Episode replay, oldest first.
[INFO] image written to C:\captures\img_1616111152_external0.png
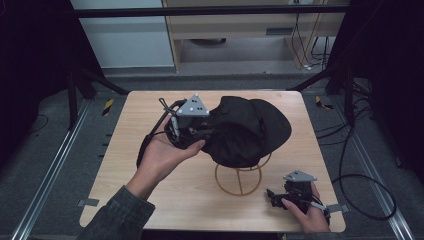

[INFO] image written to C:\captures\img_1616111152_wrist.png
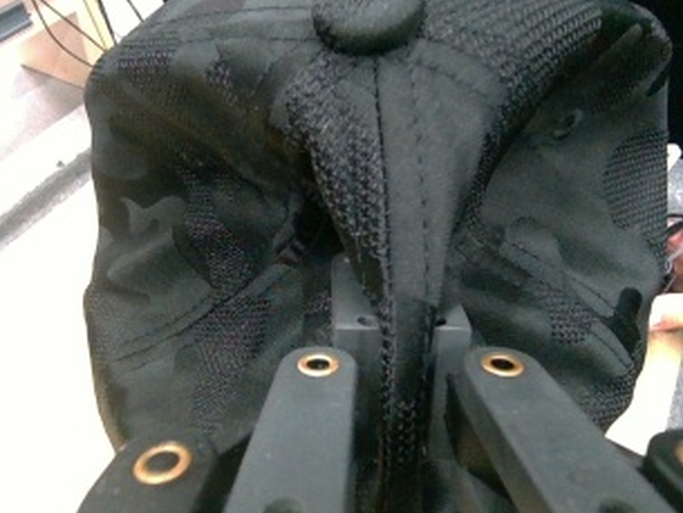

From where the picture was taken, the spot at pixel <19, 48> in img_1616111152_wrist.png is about 1.79 metres away.
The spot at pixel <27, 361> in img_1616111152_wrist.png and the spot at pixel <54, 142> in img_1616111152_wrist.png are 1.44 metres apart.
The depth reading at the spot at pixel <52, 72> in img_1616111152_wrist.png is 1.80 metres.
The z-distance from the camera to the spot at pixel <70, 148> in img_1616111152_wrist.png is 1.57 metres.
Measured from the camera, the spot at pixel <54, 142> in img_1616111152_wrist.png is 1.59 metres away.
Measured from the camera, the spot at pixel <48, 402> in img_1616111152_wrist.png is 0.39 metres away.
